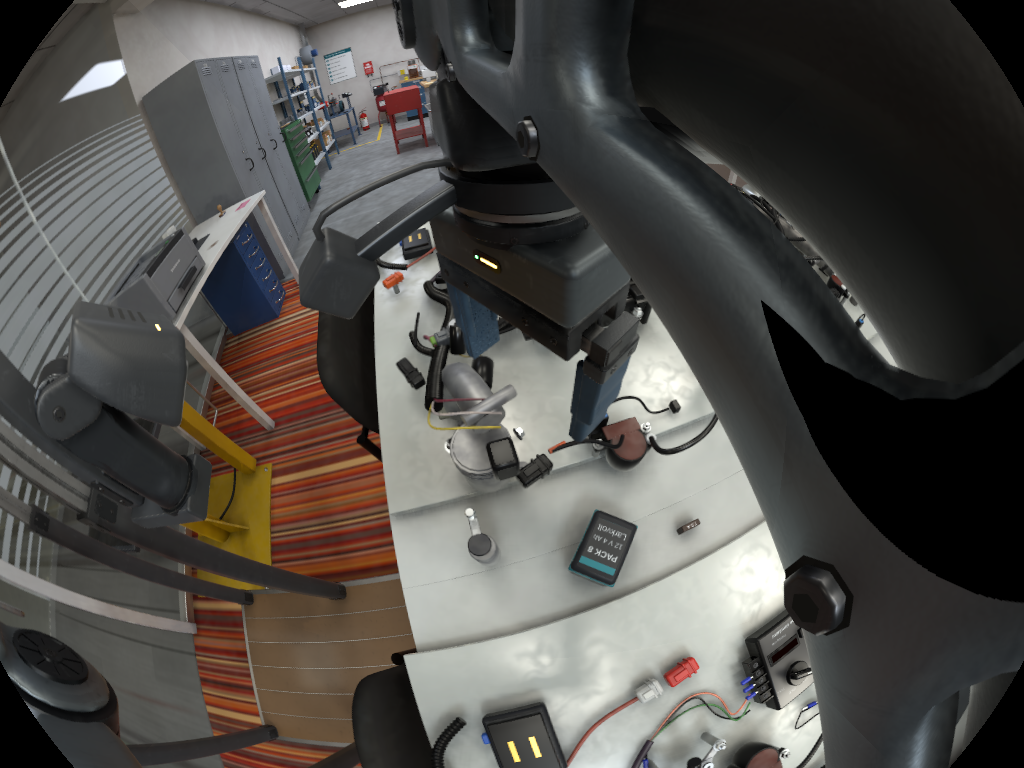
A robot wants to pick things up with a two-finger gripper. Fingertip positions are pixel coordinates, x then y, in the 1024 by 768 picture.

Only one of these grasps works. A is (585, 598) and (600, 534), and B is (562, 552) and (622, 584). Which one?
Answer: B

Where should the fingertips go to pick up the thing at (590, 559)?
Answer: [[571, 538], [628, 562]]

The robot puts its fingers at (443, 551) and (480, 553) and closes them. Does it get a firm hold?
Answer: No

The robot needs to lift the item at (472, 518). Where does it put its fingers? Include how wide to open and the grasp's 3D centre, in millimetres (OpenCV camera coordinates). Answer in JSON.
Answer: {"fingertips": [[460, 537], [501, 534]], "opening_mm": 45, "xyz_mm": [-34, 167, 359]}

